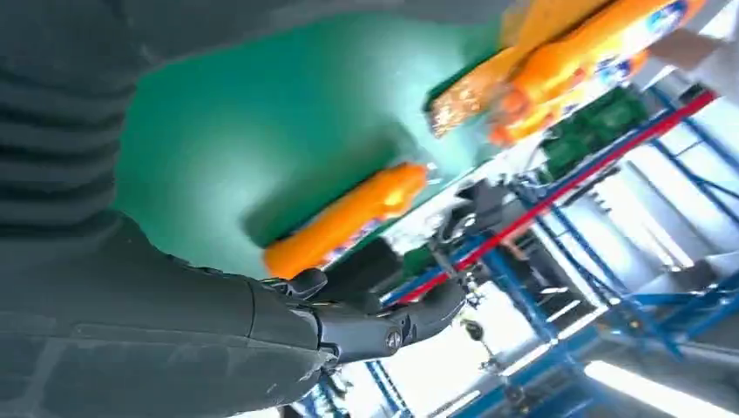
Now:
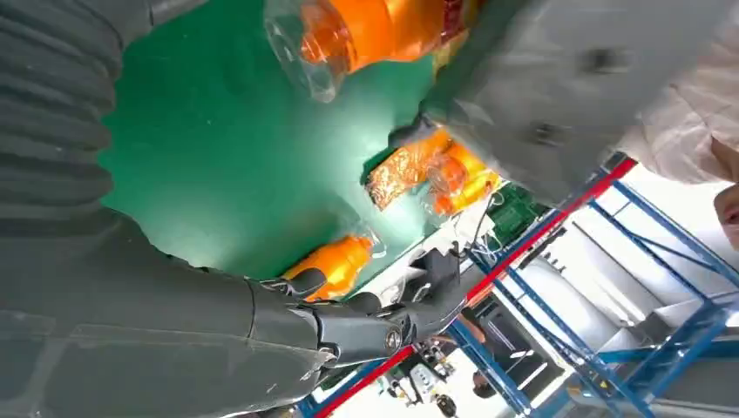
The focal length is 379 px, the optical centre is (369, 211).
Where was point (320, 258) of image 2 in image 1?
[377, 182]
